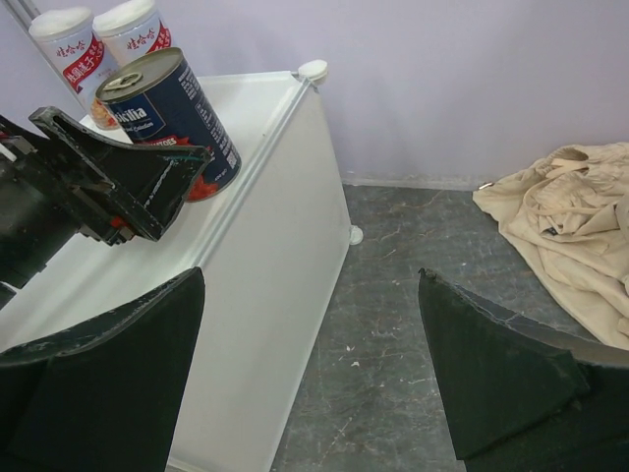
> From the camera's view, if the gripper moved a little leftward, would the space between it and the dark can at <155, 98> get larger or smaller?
smaller
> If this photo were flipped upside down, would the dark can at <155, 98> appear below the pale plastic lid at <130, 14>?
no
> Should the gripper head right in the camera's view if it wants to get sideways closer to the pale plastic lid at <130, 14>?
no
